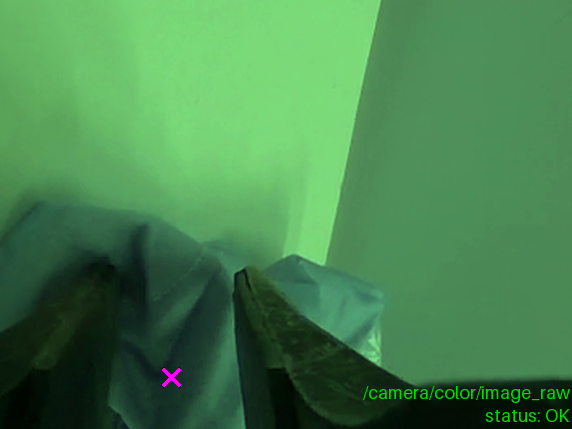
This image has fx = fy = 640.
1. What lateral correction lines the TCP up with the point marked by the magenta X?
left 0.1cm
